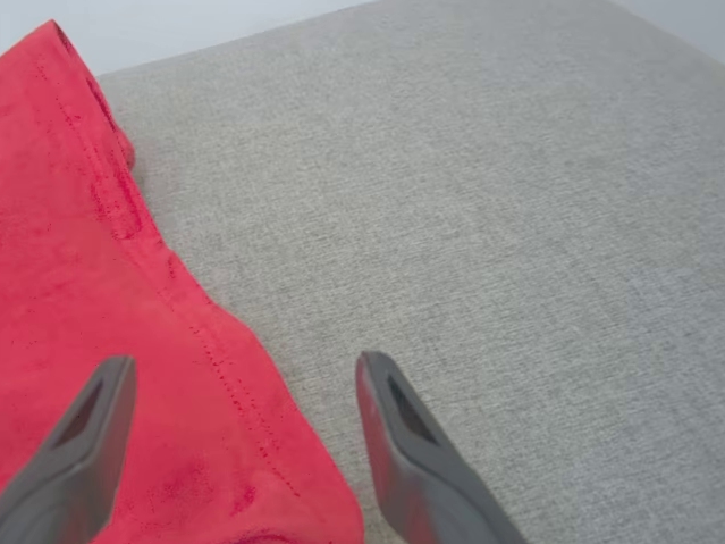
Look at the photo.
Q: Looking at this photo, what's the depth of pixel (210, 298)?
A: 203 mm
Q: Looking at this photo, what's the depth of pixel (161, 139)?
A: 284 mm
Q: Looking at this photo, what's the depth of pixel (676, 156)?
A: 263 mm
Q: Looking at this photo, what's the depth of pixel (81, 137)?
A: 247 mm
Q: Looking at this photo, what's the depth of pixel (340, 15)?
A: 402 mm
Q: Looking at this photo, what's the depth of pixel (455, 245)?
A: 222 mm
